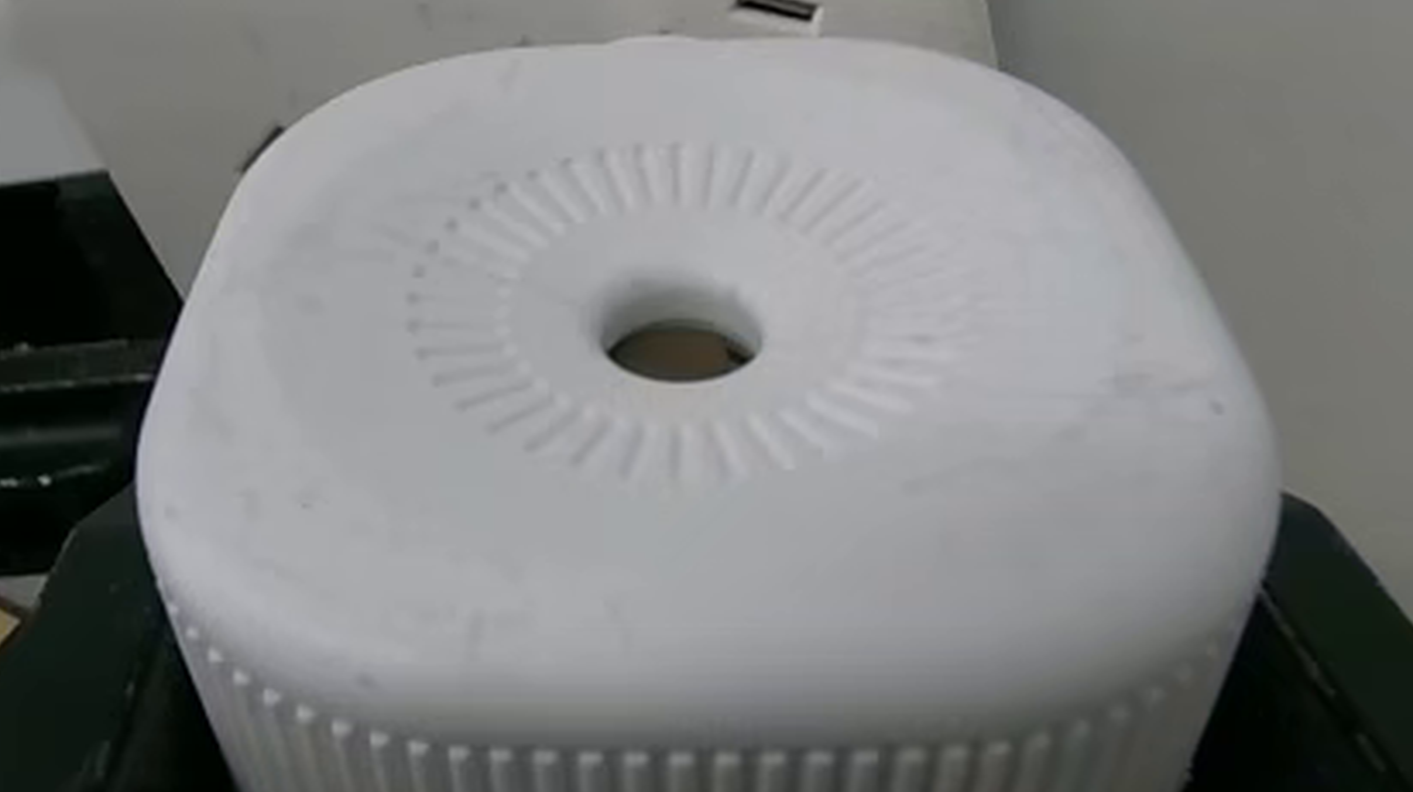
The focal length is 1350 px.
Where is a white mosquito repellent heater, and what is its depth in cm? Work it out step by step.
Position in the image: (711, 485)
Edges: (159, 577), (1256, 577)
Apparent size = 1256 - 159 = 1097 px
True size ≈ 5.1 cm
Distance from the camera = focal length × true size / apparent size = 1350 × 5.1 / 1097 = 6.3 cm
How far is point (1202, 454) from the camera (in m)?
0.063
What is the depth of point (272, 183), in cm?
8.4
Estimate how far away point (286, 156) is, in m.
0.087
